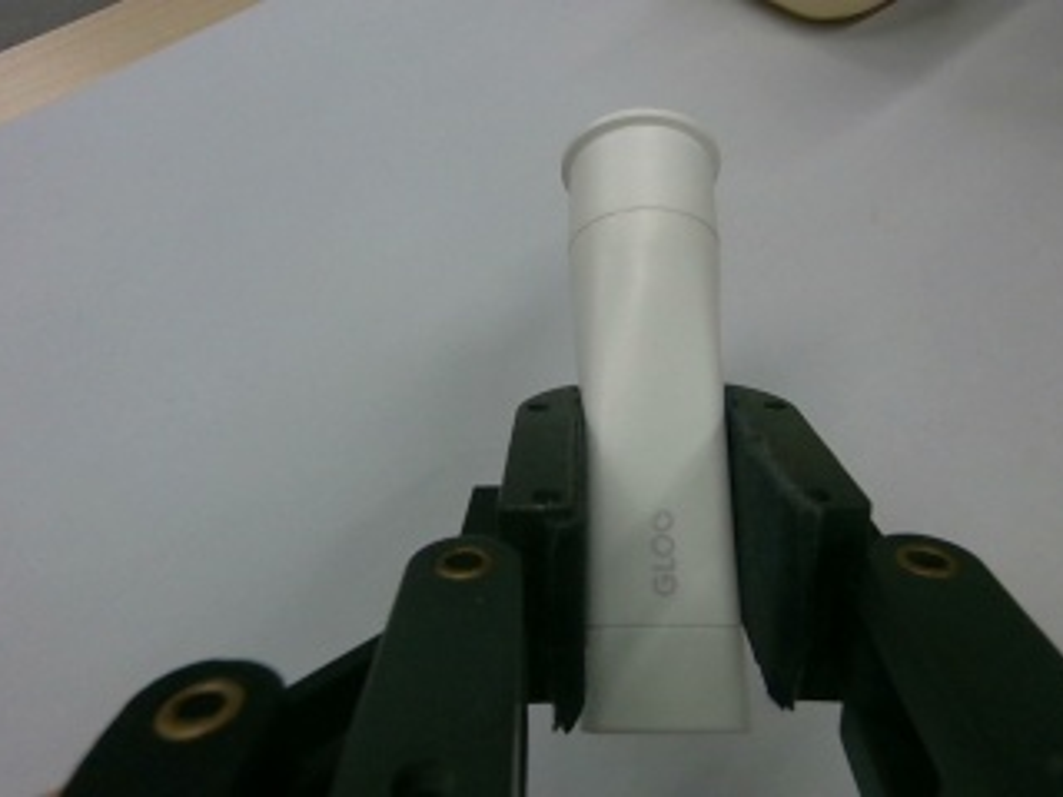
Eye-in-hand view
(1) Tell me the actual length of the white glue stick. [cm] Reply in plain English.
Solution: At full length, the white glue stick measures close to 7.5 cm.
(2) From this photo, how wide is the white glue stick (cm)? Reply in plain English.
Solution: To grasp the white glue stick, the gripper must open about 1.6 cm.
